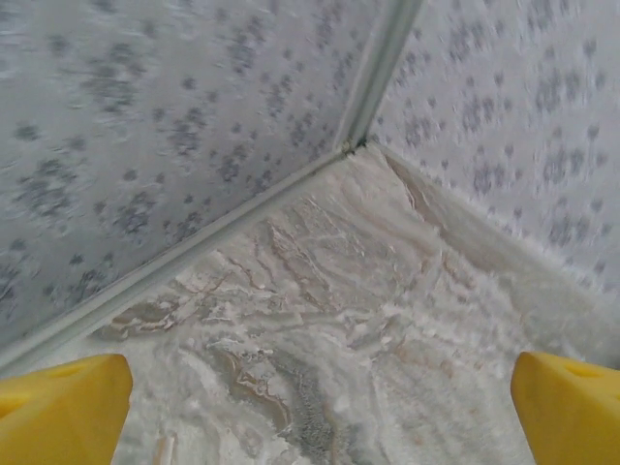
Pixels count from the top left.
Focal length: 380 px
Operator: What is the range offset of point (178,124) behind point (162,52)?
(A) 82 millimeters
(B) 127 millimeters
(C) 54 millimeters
Robot: C
Operator: Find the distance between point (150,329) and the camera.
(A) 67 millimeters
(B) 32 millimeters
(C) 144 millimeters
(D) 306 millimeters
Robot: D
Operator: How far back from the lens is point (243,326)?
(A) 1069 millimeters
(B) 592 millimeters
(C) 1933 millimeters
(D) 327 millimeters
Robot: D
Operator: the depth at point (154,439)?
(A) 259 millimeters
(B) 525 millimeters
(C) 128 millimeters
(D) 1061 millimeters
Robot: A
Operator: Depth estimate for point (208,46), please.
(A) 286 millimeters
(B) 469 millimeters
(C) 770 millimeters
Robot: A
Operator: What depth would a depth sensor at the camera report for point (54,382)?
(A) 75 millimeters
(B) 182 millimeters
(C) 49 millimeters
(D) 117 millimeters
Robot: A
